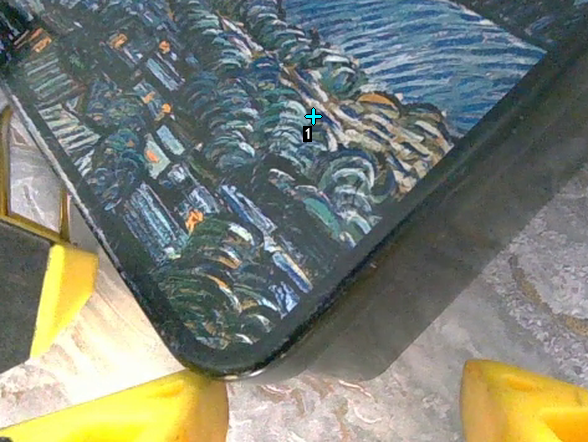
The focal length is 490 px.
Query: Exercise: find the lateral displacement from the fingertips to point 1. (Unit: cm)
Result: Probably 0.5 centimetres left.
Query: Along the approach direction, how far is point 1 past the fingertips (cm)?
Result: Point 1: 1.2 centimetres.
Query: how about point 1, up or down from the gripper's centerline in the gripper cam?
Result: Shift up.
